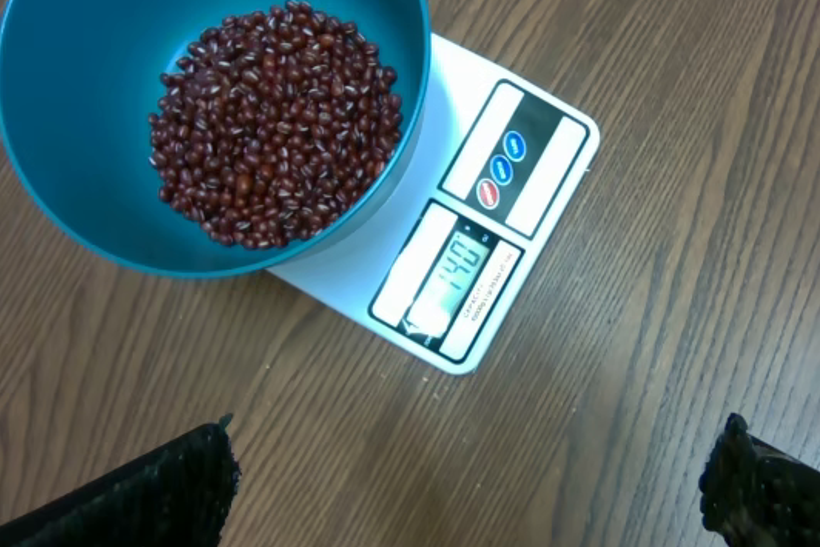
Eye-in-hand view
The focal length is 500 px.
| the scale at 510,170 left-right relation to gripper | right |
| the bowl at 47,136 L/R of the jaws | left |
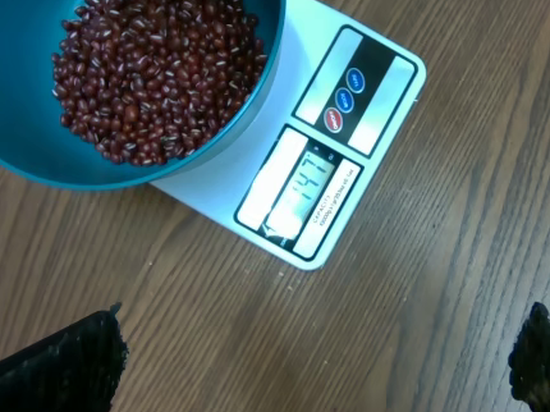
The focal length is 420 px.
| the scale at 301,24 left-right relation to gripper | left |
| the beans L/R of the jaws | left |
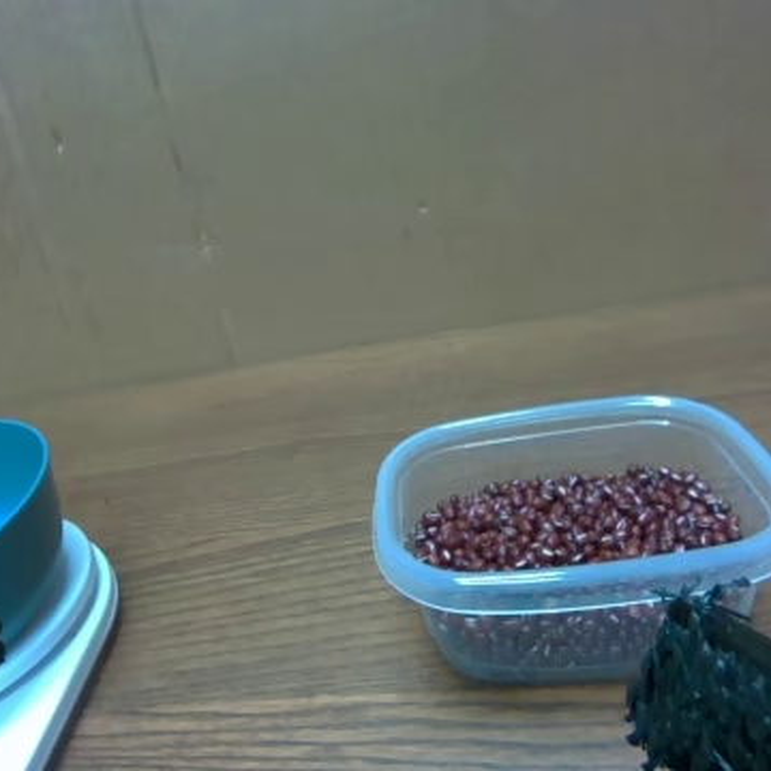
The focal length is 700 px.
| the scale at 61,624 left-right relation to gripper | left |
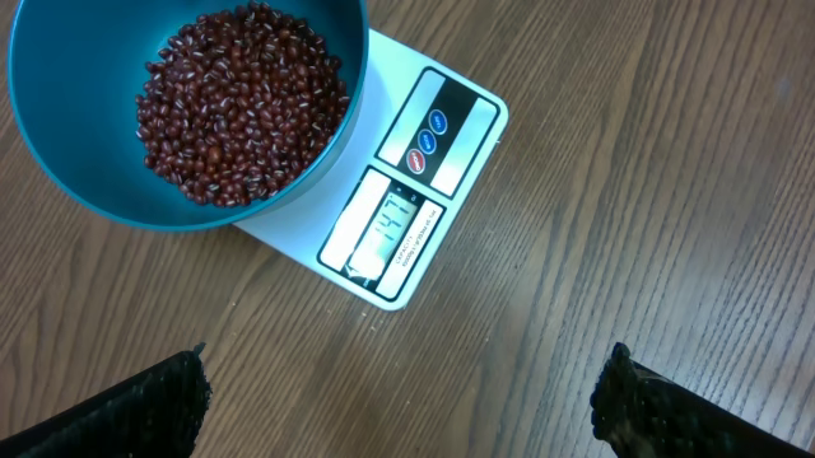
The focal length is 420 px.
| the scale at 427,178 left-right relation to gripper | right |
